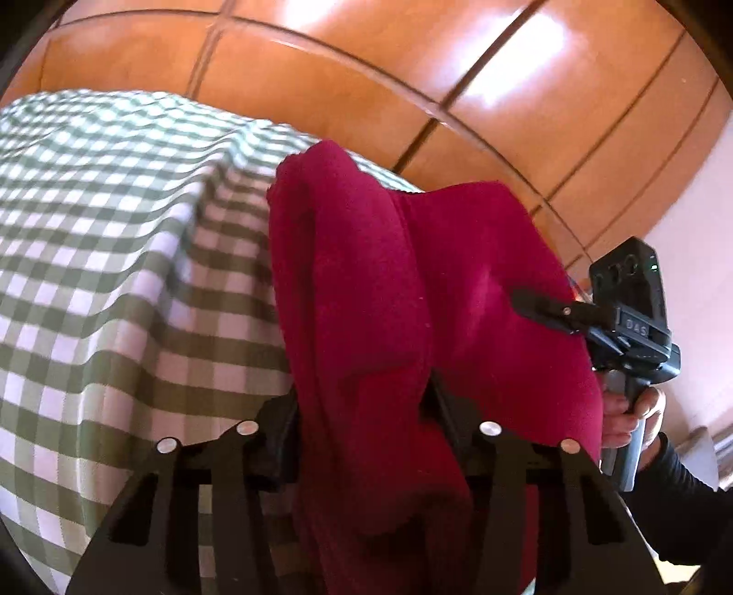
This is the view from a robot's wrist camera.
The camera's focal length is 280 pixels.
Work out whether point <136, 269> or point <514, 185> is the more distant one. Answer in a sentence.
Comparing how far point <136, 269> and point <514, 185> are from the camera, the farther is point <514, 185>.

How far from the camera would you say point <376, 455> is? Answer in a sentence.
Point <376, 455> sits 7.6 cm from the camera.

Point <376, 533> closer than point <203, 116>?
Yes

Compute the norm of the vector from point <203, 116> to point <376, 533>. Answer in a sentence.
In the real scene, point <203, 116> and point <376, 533> are separated by 40.7 cm, point to point.

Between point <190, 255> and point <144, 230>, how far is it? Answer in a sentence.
distance from point <144, 230> to point <190, 255> is roughly 3.9 cm

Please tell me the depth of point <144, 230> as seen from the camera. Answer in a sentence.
The depth of point <144, 230> is 12.8 cm.

